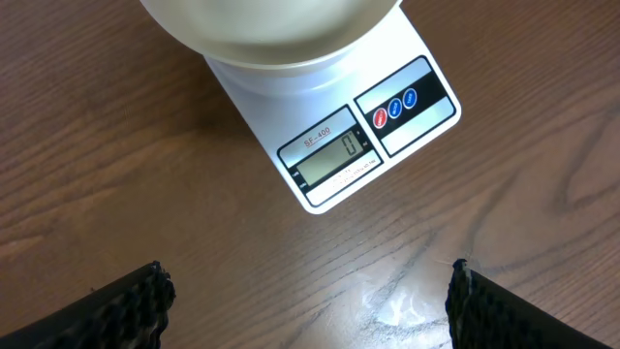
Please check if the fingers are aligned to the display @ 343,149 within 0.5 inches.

no

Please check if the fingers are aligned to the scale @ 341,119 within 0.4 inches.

no

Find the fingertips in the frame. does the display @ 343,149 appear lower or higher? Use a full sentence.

The display @ 343,149 is higher in the frame.

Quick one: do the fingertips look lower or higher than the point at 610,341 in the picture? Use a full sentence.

In the picture, the fingertips appear higher than the point at 610,341.

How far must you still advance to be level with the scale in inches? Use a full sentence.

Ignoring sideways offset, the scale is ahead of the fingertips along the tool axis by 6.7 inches.

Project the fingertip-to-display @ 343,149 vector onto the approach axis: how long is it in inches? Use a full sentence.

The forward distance from the fingertips along the gripper's pointing direction to the display @ 343,149 is 6.4 inches.

